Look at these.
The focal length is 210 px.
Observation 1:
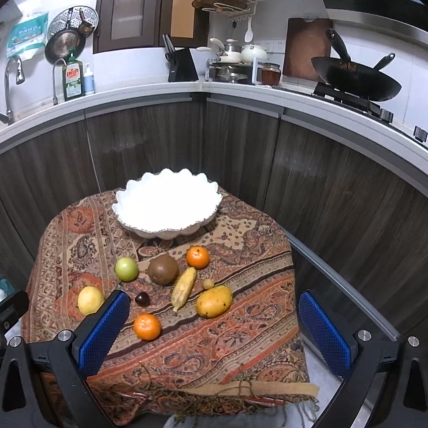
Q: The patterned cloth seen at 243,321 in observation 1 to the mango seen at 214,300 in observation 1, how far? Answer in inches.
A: about 2.5in
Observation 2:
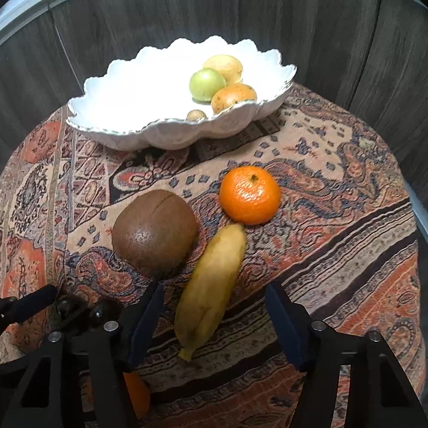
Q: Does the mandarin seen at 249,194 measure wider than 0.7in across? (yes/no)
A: yes
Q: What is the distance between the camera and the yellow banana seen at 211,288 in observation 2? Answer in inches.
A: about 4.9in
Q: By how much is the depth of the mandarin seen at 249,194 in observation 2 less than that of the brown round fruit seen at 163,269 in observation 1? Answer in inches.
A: 9.1in
